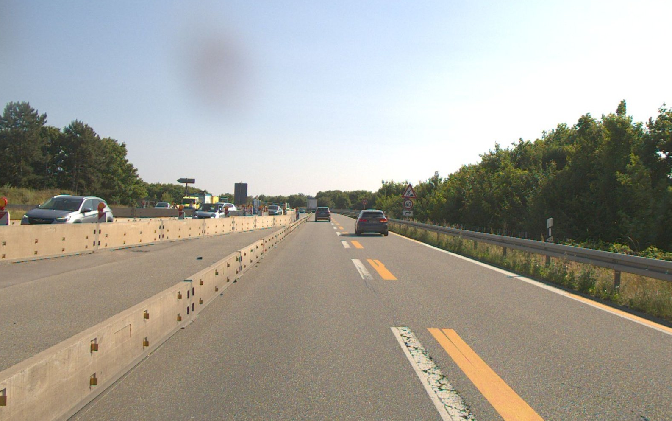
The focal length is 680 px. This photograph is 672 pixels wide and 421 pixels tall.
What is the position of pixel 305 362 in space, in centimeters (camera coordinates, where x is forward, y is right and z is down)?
(673, -30, 142)

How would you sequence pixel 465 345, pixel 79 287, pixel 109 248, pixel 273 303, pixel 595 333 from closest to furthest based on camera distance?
pixel 465 345 → pixel 595 333 → pixel 273 303 → pixel 79 287 → pixel 109 248

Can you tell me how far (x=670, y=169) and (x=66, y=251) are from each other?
19149mm

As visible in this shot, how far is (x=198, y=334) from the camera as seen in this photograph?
8.04 meters

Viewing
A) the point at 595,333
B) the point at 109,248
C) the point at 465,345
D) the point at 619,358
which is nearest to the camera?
the point at 619,358

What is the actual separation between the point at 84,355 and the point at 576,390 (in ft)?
13.1

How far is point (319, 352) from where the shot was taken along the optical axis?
714 centimetres

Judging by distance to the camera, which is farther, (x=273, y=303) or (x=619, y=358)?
(x=273, y=303)

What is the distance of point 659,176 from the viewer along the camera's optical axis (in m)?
23.0

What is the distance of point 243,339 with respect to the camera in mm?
7781

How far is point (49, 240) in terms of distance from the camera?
18173 millimetres

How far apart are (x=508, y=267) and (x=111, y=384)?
14.1 m

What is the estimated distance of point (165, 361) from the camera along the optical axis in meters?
6.67

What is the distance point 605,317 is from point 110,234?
16.7 m

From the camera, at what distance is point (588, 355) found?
727 cm

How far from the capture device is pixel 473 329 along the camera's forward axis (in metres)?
8.72

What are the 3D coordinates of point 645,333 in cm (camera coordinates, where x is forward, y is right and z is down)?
(862, 390, 148)

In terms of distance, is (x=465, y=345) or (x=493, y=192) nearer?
(x=465, y=345)

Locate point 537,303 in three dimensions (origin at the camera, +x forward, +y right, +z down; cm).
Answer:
(1104, 326, 143)

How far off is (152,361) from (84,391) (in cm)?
165

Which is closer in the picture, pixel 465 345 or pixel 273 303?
pixel 465 345

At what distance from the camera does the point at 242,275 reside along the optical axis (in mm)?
14850

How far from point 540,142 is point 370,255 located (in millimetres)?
19712
